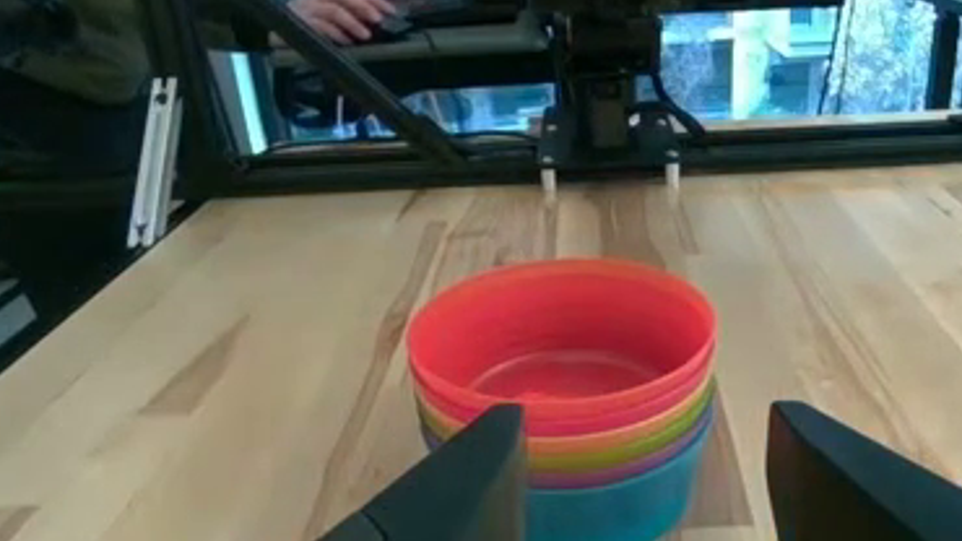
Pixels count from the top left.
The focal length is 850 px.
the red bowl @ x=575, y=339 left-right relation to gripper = left
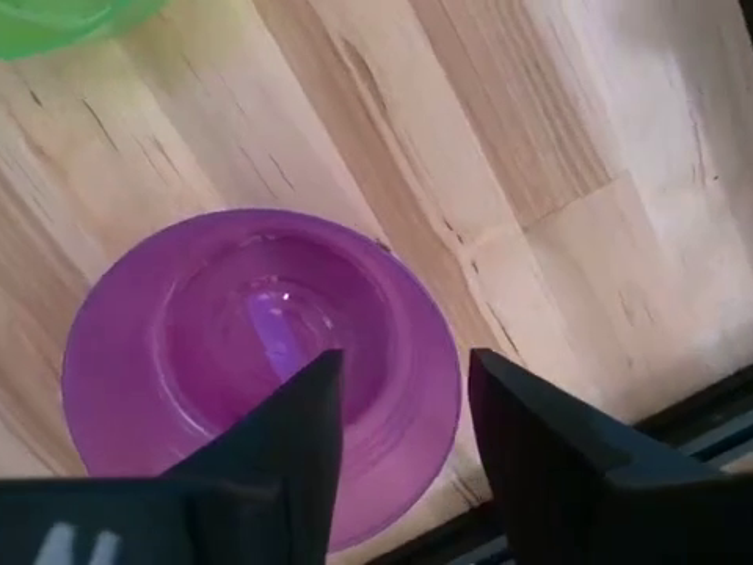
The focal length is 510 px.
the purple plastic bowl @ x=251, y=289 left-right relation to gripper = left
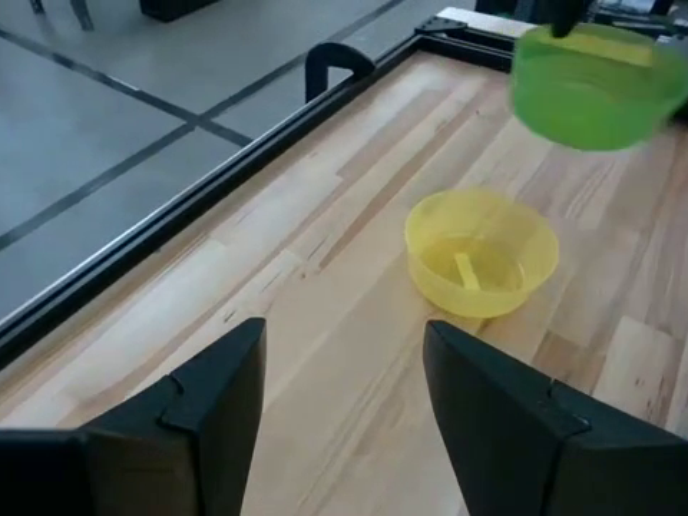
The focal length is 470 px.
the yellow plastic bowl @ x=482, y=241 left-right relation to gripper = right
